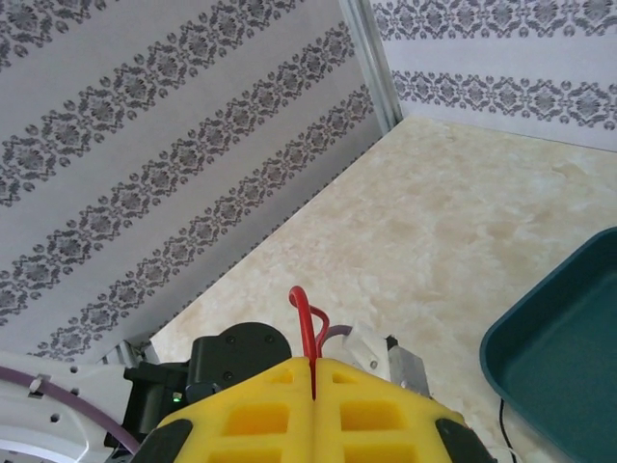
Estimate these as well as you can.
depth of the point at (x=258, y=28) - 639 mm
more distant of the point at (x=484, y=53) / the point at (x=274, y=119) - the point at (x=274, y=119)
the point at (x=61, y=374) camera distance - 258 mm
the point at (x=102, y=72) compared to the point at (x=530, y=436), nearer - the point at (x=530, y=436)
